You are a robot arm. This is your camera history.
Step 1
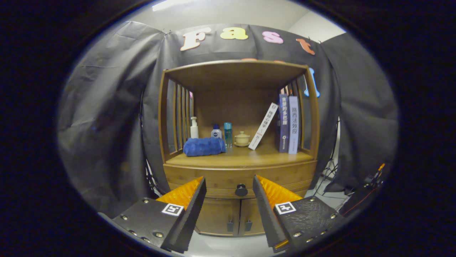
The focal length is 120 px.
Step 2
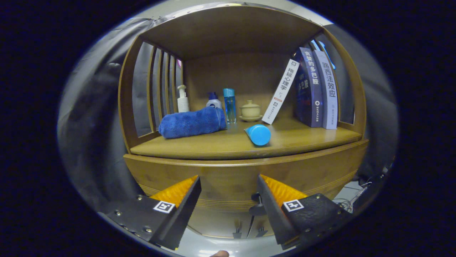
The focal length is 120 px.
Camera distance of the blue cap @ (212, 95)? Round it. approx. 17 inches
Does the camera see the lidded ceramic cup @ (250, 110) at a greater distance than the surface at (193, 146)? yes
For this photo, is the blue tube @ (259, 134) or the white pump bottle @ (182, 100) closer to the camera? the blue tube
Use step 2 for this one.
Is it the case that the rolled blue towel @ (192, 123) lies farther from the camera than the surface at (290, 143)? yes
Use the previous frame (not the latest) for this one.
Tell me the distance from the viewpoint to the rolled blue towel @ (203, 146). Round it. approx. 17 inches
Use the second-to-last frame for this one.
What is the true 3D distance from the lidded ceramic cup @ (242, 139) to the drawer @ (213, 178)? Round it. approx. 12 inches
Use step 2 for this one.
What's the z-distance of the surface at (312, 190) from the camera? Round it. approx. 6 inches
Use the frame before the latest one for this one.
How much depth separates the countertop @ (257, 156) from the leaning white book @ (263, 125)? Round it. approx. 3 inches
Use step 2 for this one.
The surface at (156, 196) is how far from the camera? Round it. approx. 3 inches
